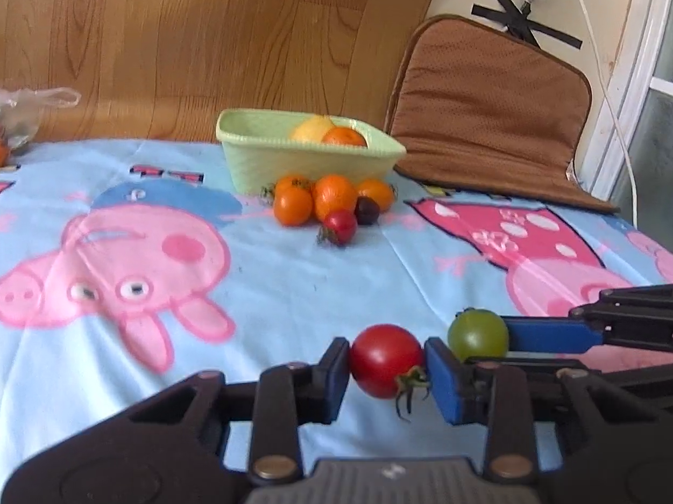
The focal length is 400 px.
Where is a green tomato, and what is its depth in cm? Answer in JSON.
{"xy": [477, 333], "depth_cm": 17.4}
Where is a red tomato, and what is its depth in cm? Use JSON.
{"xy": [383, 358], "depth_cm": 13.6}
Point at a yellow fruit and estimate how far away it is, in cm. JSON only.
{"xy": [311, 129], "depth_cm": 36.1}
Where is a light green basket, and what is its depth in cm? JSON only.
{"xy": [254, 164], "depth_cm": 30.8}
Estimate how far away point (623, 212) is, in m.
0.67
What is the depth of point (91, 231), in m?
0.22
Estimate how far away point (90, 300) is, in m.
0.17
